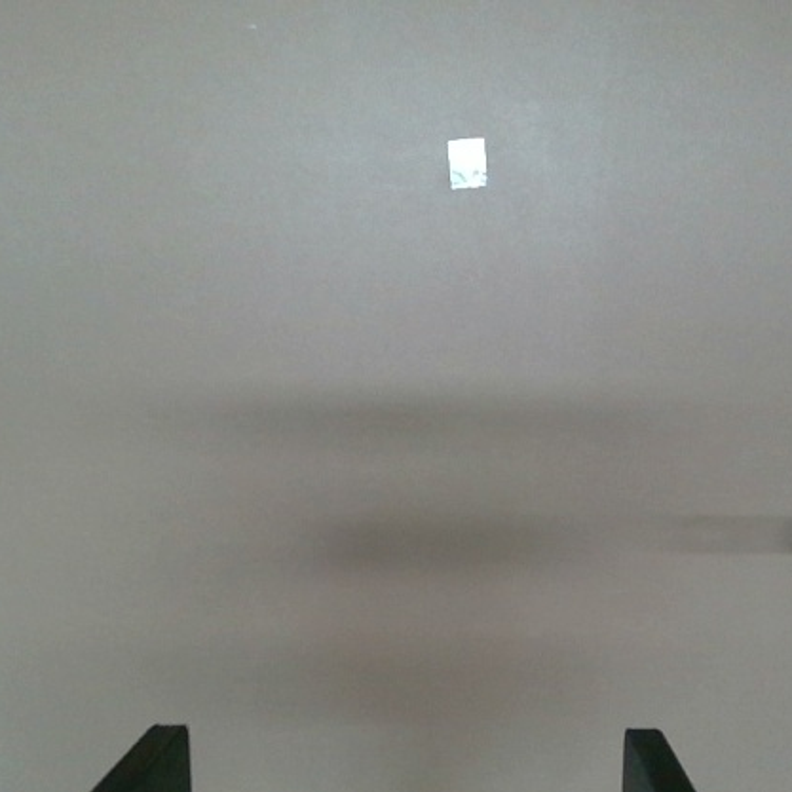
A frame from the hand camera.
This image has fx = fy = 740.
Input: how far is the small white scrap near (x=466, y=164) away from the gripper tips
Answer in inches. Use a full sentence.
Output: Measured from the fingertips, the small white scrap near (x=466, y=164) is 16.6 in away.
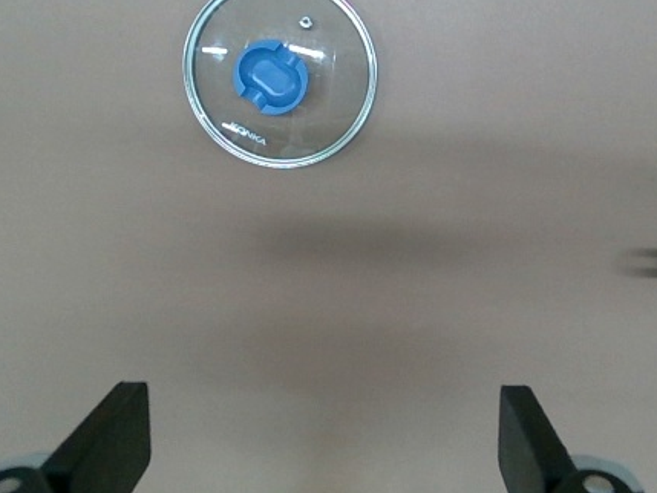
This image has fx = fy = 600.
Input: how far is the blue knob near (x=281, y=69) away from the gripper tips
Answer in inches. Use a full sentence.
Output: Measured from the fingertips, the blue knob near (x=281, y=69) is 13.9 in away.
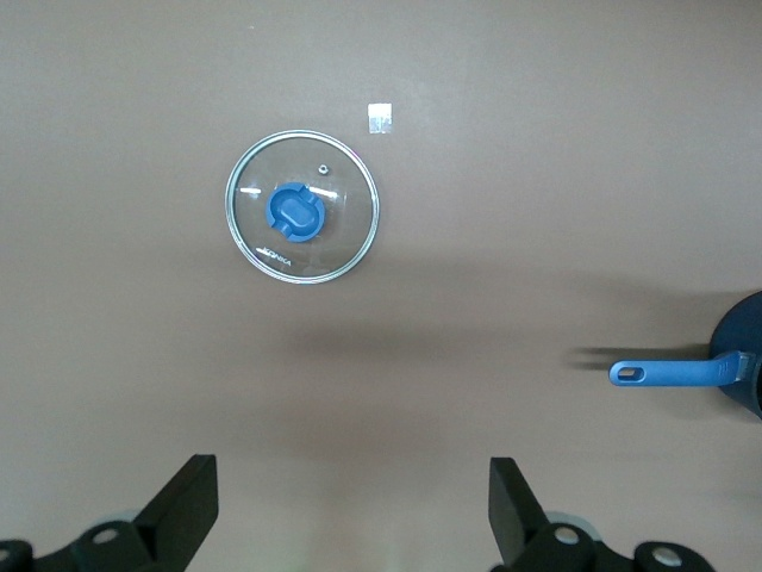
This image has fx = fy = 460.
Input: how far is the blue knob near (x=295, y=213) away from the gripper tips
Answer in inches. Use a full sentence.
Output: Measured from the fingertips, the blue knob near (x=295, y=213) is 13.9 in away.
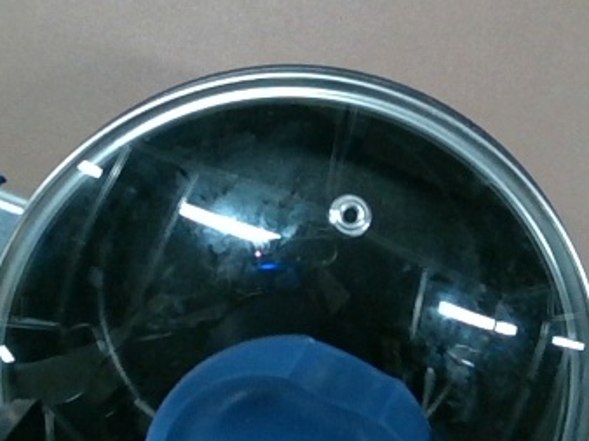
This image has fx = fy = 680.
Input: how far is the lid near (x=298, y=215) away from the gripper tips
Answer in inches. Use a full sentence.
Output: Measured from the fingertips, the lid near (x=298, y=215) is 2.0 in away.
